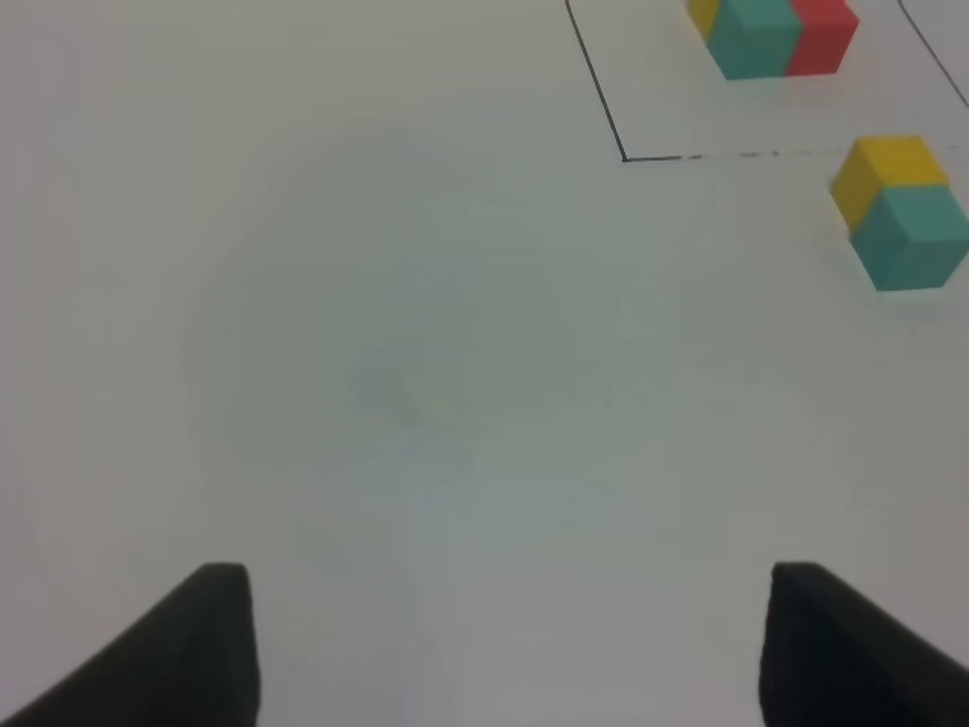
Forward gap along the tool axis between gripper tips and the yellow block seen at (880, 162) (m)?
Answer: The yellow block seen at (880, 162) is 0.389 m ahead.
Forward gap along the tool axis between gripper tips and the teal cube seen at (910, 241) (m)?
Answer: The teal cube seen at (910, 241) is 0.341 m ahead.
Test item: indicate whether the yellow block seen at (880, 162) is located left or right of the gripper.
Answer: Pretty sure it's right.
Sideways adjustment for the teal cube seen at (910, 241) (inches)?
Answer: Around 8.0 in to the right.
